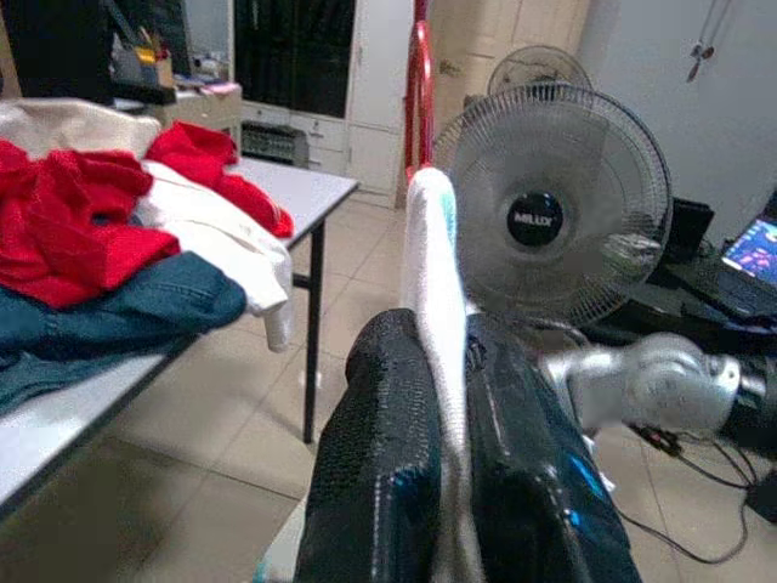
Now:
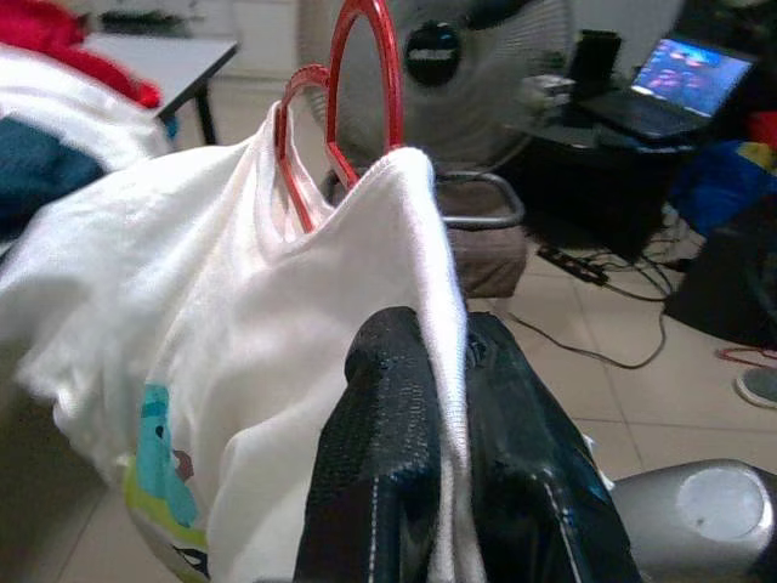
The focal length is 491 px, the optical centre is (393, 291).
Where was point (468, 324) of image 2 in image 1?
on the gripper
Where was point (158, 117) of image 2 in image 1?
[288, 247]
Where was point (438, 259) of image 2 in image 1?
moved
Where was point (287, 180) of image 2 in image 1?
hidden
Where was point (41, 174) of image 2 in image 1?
[205, 303]
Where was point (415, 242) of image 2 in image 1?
moved
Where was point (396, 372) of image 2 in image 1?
on the gripper
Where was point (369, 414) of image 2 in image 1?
on the gripper
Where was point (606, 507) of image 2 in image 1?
on the gripper
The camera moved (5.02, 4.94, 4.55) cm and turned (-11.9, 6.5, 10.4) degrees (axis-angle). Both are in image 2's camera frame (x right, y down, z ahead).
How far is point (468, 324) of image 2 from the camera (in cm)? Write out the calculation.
In image 1: it moves with the camera, so can't triangulate
Depth by eye ≈ 7.6 cm
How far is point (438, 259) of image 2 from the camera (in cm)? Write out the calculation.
In image 1: it moved, so can't triangulate
Depth by eye ≈ 7.9 cm
